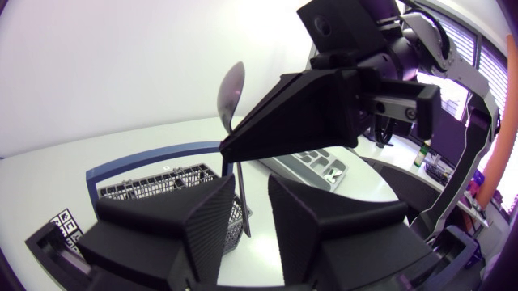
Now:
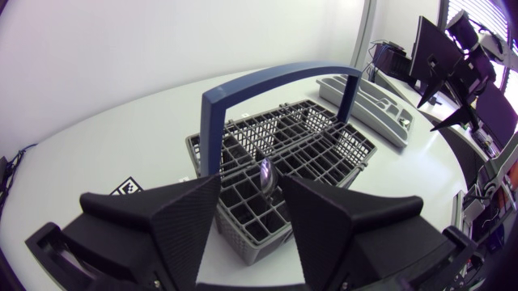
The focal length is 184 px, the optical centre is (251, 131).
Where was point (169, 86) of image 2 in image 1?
[112, 131]
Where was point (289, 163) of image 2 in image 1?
hidden
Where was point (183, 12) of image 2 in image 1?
[128, 64]
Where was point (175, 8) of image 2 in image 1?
[121, 59]
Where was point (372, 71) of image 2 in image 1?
hidden
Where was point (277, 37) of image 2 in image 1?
[216, 89]
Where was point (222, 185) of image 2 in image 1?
hidden
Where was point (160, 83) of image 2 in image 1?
[105, 127]
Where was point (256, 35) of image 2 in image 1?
[195, 87]
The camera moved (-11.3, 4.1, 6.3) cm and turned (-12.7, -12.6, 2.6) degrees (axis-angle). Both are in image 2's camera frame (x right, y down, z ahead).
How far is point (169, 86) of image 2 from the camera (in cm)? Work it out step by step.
In image 1: (112, 131)
Lens distortion: too large to triangulate
Depth by eye ≈ 57.7 cm
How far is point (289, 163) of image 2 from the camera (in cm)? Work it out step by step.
In image 1: hidden, so can't triangulate
Depth by eye ≈ 19.3 cm
